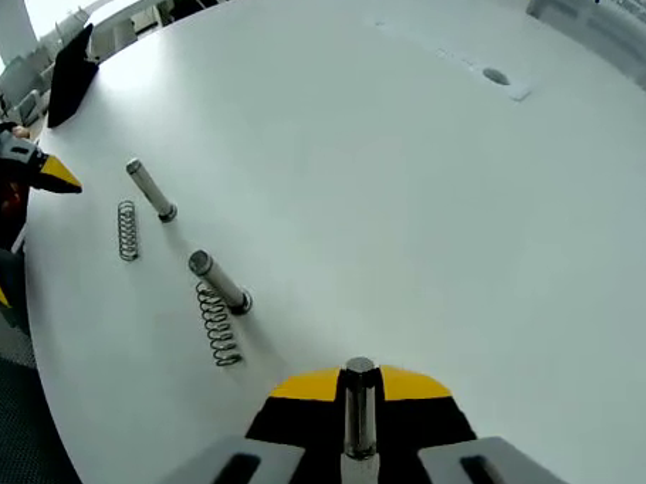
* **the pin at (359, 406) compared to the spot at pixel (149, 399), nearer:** the pin at (359, 406)
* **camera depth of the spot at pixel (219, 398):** 149 millimeters
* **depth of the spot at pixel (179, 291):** 184 millimeters
